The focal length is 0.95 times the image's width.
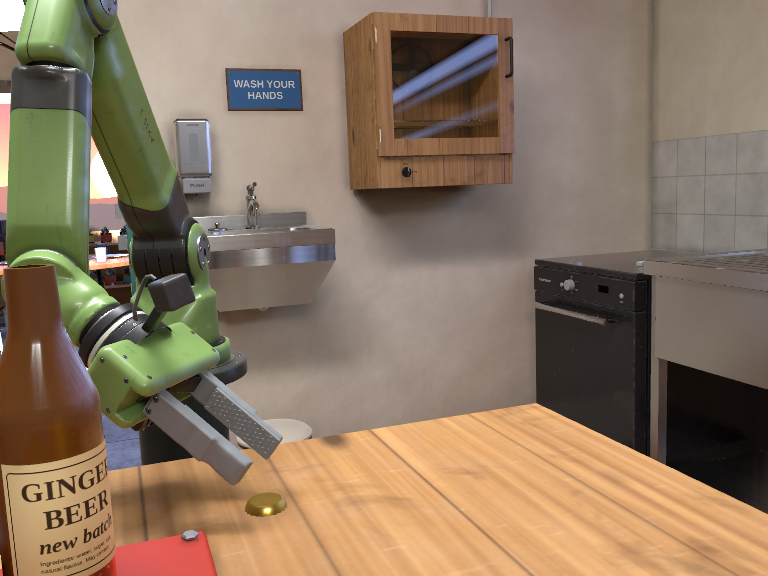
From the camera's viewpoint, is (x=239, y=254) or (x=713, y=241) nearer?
(x=239, y=254)

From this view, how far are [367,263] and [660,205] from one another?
4.279 feet

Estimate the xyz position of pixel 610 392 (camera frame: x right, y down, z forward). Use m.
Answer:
(0.774, 0.357, 2.491)

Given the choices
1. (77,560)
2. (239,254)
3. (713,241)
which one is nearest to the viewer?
(77,560)

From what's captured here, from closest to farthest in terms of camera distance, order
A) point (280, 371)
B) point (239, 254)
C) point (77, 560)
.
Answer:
point (77, 560)
point (239, 254)
point (280, 371)

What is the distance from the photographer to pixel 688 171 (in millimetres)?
2905

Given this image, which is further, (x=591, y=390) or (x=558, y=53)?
(x=558, y=53)

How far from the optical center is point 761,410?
8.458 ft

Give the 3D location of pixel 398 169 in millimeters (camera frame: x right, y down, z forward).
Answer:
(47, -387, 2384)

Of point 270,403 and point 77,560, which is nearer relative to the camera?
point 77,560

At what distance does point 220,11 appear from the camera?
95.32 inches

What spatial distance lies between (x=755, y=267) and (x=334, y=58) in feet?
4.997

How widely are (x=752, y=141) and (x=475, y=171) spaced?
3.349 feet

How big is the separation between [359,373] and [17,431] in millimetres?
2370

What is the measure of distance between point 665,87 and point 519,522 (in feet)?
9.320

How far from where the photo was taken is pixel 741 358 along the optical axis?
195.2 centimetres

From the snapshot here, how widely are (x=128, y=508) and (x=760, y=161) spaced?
2591 mm

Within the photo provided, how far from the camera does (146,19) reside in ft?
7.694

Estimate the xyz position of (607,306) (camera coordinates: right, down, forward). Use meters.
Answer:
(0.757, 0.063, 2.471)

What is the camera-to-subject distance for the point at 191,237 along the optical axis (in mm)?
879

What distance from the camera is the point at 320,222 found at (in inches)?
103.22

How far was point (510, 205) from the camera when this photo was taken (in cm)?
288.3

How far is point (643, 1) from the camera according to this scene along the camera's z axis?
9.812ft
